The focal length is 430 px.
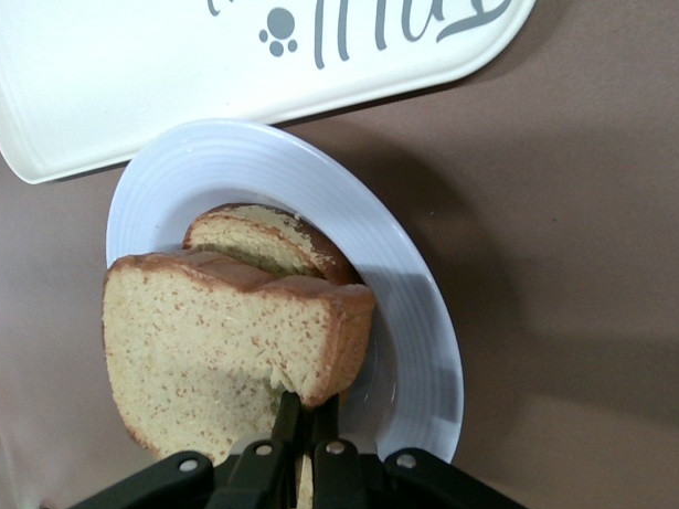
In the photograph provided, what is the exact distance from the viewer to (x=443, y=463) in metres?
0.11

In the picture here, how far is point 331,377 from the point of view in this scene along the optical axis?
0.14 metres

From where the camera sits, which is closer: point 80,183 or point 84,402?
point 80,183

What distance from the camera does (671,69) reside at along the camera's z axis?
128mm

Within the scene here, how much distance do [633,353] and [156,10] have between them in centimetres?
26.9

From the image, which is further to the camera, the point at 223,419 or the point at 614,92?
the point at 223,419

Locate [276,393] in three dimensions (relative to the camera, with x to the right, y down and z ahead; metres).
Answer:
(-0.022, 0.049, 0.149)

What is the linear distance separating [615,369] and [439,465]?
9.9 cm

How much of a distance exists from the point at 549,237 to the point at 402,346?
0.07 metres

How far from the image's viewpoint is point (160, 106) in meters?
0.24

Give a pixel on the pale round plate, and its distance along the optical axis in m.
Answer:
(414,321), 0.165 m

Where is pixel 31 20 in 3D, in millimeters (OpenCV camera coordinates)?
(-199, -151, 275)

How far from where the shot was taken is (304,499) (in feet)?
0.49

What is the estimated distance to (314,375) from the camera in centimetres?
14.0

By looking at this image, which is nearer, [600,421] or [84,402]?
[600,421]

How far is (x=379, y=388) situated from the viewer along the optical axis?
0.635 feet

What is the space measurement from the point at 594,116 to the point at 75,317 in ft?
1.38

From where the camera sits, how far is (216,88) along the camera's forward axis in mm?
215
